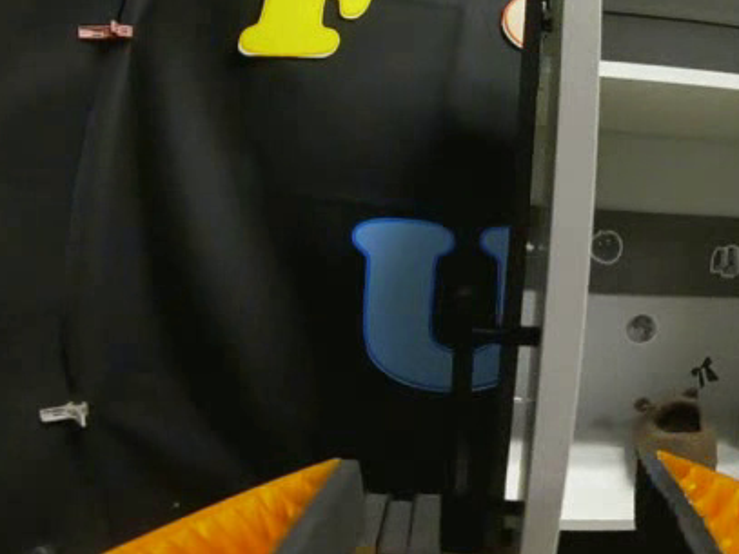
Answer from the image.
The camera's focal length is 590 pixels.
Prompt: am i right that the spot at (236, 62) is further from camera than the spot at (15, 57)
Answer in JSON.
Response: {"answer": true}

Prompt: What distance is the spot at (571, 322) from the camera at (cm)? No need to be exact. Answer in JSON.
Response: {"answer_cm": 21}

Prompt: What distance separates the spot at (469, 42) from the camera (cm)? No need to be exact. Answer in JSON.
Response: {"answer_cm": 84}

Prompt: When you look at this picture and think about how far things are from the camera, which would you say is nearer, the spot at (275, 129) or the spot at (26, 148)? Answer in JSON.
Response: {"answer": "spot at (26, 148)"}

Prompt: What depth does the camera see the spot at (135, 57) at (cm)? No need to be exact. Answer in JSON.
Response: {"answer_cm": 87}

